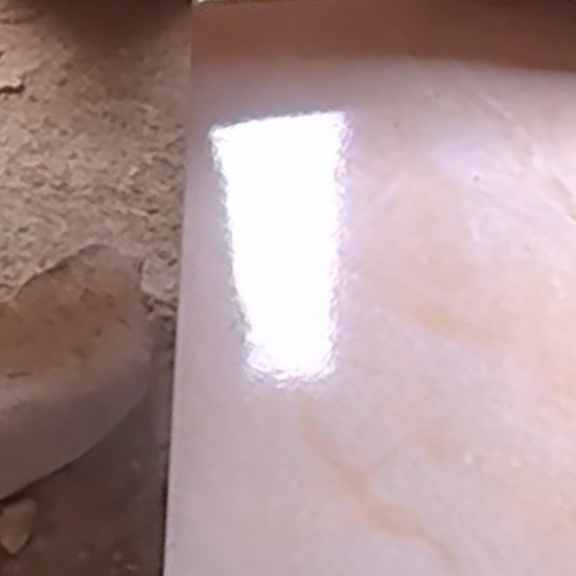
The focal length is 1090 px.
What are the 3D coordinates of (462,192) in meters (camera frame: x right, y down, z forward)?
(0.053, -0.029, 0.329)

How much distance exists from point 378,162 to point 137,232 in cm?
12.9

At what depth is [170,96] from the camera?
46.4cm

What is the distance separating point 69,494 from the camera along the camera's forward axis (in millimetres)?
372

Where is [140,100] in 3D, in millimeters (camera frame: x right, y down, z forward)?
(-63, -80, 463)

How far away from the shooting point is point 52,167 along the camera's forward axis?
447mm

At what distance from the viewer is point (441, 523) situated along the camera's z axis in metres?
0.274

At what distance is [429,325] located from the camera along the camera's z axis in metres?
0.305

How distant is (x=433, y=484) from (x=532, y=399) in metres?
0.036

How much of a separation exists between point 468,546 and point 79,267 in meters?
0.181

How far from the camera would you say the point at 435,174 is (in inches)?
13.11

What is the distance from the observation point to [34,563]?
35.9cm

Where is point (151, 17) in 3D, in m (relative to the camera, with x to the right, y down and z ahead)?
(-0.063, -0.124, 0.493)

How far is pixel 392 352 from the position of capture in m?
0.301

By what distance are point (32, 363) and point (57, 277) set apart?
4.0cm

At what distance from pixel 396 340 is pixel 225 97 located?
0.347 ft

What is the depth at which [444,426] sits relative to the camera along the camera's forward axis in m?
0.289
